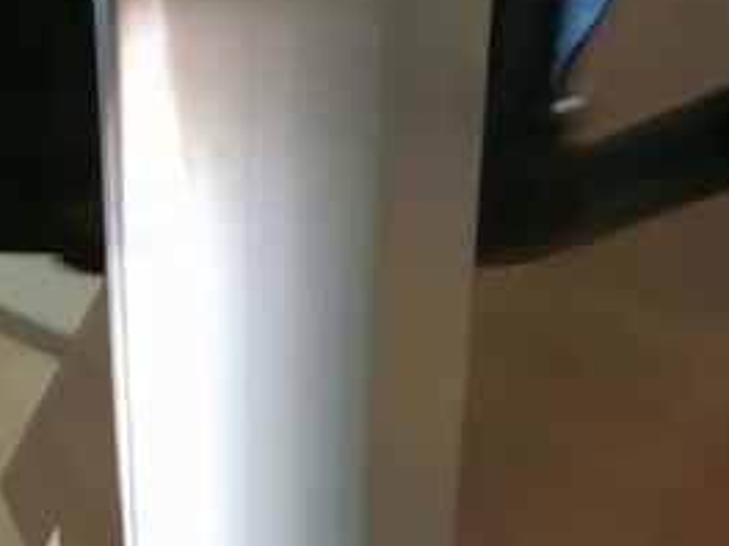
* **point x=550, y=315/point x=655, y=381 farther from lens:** Point x=550, y=315
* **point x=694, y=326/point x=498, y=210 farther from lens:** Point x=694, y=326
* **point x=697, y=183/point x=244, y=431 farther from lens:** Point x=697, y=183
